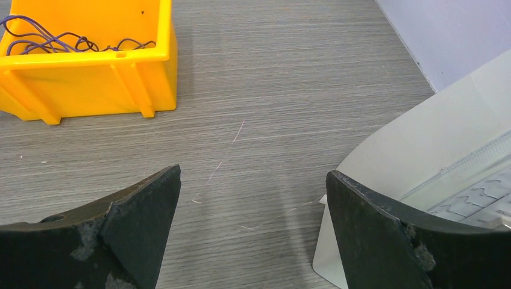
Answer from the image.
What's the spacing between the jaw tips and the yellow bin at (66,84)?
Around 7.0 in.
